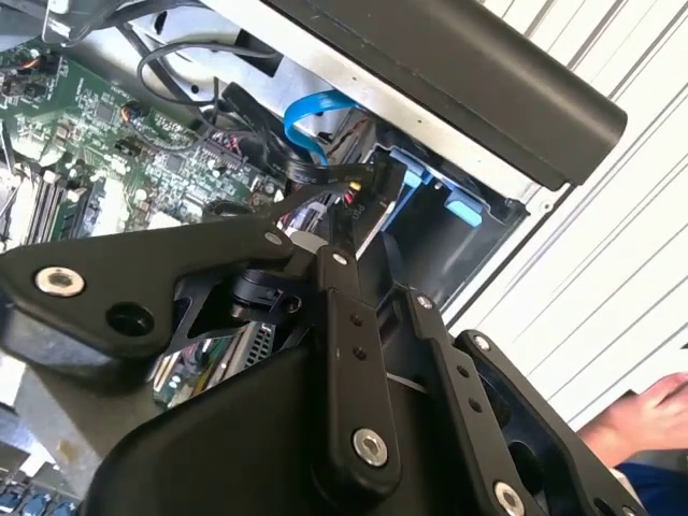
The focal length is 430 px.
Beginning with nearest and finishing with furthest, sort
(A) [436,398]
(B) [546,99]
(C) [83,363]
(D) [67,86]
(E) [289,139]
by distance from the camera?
(C) [83,363]
(A) [436,398]
(B) [546,99]
(E) [289,139]
(D) [67,86]

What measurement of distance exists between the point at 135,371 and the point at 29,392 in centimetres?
1.6

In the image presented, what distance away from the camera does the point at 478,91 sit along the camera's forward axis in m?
0.15

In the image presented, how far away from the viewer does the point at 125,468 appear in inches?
2.14

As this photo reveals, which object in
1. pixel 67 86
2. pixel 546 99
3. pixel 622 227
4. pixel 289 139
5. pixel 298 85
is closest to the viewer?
pixel 546 99

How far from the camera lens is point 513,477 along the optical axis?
72 mm

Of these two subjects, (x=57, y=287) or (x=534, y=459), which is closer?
(x=57, y=287)

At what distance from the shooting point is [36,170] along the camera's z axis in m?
0.33

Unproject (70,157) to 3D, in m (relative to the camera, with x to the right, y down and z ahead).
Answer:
(-0.211, -0.076, 0.327)

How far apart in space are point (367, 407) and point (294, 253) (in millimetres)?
55

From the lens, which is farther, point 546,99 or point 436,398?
point 546,99

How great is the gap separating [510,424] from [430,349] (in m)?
0.03

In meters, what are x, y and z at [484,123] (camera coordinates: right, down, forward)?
(0.051, -0.048, 0.153)

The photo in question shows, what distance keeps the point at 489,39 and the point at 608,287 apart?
12.09 inches

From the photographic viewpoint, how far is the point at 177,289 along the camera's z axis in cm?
8.3

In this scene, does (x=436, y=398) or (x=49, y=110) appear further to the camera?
(x=49, y=110)

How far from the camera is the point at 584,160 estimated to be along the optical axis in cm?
15.6

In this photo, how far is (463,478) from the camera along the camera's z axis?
0.231 ft

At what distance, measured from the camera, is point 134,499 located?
0.169ft

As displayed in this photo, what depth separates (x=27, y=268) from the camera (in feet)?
0.22

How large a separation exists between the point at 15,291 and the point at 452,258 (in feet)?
0.64

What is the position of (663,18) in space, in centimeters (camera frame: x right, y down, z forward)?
(21.1, -15.6, 27.7)

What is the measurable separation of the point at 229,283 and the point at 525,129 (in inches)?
4.65
